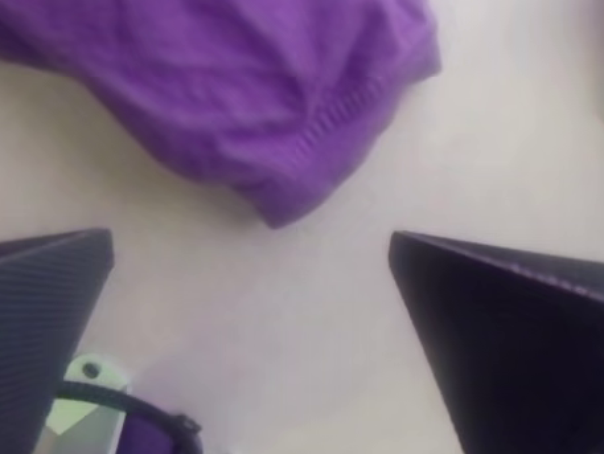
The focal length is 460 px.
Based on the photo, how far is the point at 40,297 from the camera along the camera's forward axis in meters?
0.073

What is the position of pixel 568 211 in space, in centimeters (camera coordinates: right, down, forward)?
(14.2, -0.1, 21.3)

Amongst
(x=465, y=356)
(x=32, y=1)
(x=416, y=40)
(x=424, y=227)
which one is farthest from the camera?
(x=424, y=227)

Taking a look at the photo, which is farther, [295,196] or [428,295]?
[295,196]

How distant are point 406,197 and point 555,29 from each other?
118mm

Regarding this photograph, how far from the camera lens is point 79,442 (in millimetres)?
171

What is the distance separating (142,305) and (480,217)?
15.5cm

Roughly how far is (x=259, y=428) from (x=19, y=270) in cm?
17.2

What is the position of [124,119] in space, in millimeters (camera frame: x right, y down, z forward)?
(-53, -31, 127)

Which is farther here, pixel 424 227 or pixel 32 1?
pixel 424 227

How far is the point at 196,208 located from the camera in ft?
0.578

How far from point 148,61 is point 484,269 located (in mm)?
100

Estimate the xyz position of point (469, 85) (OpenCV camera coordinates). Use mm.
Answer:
(76, -59, 186)

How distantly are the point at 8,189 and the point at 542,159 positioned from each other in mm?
245

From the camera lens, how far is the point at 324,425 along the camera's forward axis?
21.5 centimetres

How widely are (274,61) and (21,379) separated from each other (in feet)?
0.341

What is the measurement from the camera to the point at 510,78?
189mm

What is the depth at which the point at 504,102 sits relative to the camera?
0.191 m

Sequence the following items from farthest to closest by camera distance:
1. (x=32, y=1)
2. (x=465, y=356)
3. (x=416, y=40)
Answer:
1. (x=416, y=40)
2. (x=32, y=1)
3. (x=465, y=356)

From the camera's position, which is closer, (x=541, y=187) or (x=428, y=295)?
(x=428, y=295)

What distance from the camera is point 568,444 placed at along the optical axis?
55 mm

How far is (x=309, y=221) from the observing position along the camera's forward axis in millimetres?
186

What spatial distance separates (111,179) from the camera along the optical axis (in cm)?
16.7
